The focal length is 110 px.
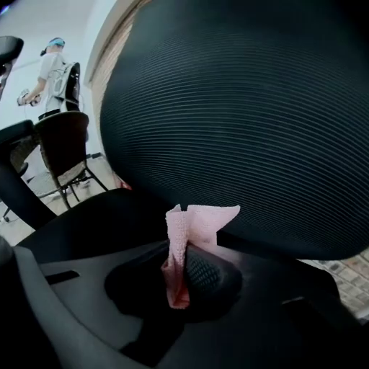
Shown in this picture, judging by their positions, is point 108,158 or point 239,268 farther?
point 108,158

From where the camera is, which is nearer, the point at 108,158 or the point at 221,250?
the point at 221,250

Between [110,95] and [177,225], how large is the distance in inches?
7.47

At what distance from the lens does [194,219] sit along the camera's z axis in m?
0.110

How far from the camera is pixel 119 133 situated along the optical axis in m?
0.132

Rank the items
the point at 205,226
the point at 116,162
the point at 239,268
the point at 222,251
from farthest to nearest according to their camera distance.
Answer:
1. the point at 116,162
2. the point at 205,226
3. the point at 222,251
4. the point at 239,268

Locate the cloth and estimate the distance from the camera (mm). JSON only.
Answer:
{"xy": [186, 230], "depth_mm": 104}

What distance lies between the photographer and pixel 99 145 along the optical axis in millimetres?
1718

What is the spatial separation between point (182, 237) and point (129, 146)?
13.3cm

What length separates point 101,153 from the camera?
174.8 centimetres

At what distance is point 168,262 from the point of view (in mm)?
93

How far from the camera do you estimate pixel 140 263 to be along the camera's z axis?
63mm

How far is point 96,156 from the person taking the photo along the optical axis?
67.09 inches

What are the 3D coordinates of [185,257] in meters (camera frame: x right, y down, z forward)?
(0.001, 0.073, 0.097)

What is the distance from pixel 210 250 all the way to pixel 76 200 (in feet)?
3.796

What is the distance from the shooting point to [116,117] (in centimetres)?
12.0

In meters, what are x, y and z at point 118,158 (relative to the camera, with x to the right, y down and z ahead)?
(-0.108, -0.044, 0.159)
